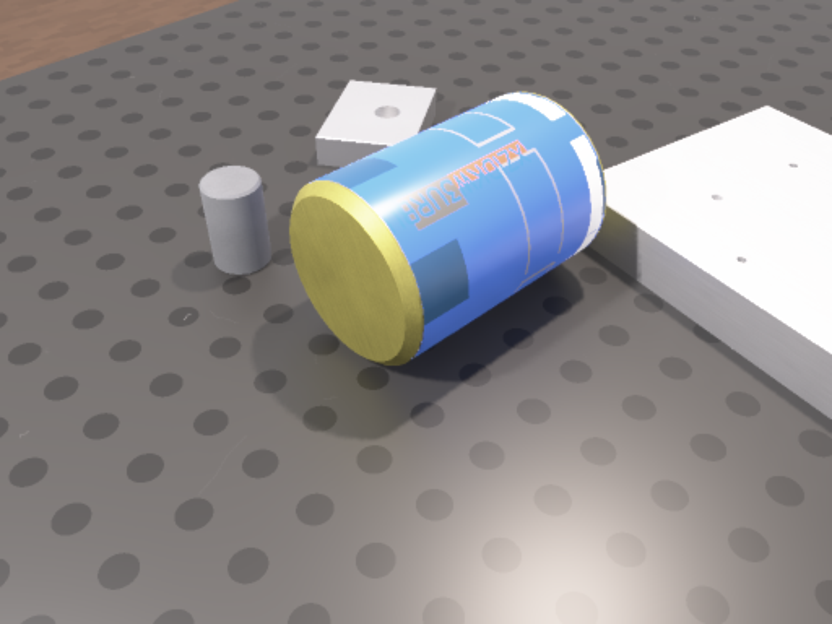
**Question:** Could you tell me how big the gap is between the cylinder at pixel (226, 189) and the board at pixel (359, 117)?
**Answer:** 7 cm

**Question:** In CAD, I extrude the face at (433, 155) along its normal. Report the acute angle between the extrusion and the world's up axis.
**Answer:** 3 deg

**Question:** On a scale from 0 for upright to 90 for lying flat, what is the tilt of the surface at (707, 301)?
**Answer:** 0 deg

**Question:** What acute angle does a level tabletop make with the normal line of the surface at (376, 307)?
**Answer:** 0 deg

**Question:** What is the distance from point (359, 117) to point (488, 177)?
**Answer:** 16 cm

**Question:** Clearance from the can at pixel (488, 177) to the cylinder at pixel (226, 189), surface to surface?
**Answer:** 3 cm

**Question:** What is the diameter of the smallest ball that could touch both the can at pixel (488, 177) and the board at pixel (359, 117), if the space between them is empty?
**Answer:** 5 cm

